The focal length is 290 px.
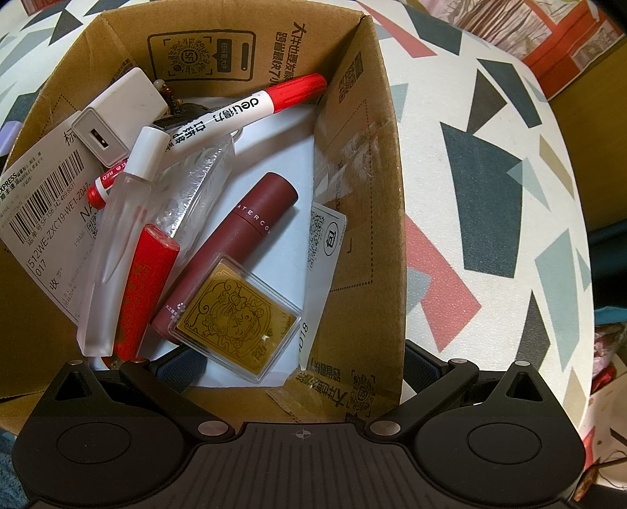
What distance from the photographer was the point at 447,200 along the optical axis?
7.95 inches

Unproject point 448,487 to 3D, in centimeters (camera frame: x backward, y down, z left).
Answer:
(-3.5, 3.6, -2.5)

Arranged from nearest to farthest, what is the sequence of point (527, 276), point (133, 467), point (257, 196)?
point (133, 467) → point (257, 196) → point (527, 276)

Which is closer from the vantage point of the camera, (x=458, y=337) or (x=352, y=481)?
(x=352, y=481)

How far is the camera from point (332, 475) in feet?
0.135

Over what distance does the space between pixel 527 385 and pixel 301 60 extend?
0.612ft

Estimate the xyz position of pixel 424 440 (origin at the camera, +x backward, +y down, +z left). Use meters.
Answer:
(-0.047, 0.033, -0.025)

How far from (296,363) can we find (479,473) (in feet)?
0.401

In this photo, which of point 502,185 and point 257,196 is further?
point 502,185

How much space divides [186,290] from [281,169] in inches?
3.57

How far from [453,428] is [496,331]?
0.190 m

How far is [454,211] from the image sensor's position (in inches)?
7.92

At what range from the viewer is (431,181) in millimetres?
202

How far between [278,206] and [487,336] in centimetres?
18.2

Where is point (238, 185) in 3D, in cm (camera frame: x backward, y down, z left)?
(-16.1, -5.1, 3.5)

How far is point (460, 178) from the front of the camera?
0.208 m

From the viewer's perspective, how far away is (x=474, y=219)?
0.203m

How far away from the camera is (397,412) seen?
60 millimetres

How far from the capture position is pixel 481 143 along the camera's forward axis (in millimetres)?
218

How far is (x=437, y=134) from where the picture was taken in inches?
8.35

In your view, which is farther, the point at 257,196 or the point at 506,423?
the point at 257,196

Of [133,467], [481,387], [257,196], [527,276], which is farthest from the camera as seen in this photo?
[527,276]

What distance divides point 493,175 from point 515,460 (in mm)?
261
